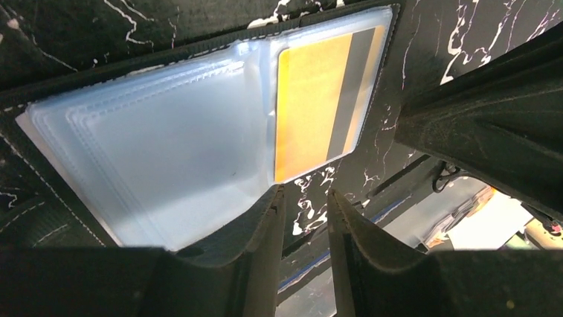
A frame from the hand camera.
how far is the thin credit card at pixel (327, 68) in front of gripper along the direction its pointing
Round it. Something like 4 cm.
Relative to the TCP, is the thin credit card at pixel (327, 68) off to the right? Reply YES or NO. YES
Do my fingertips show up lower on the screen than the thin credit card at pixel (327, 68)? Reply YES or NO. YES.
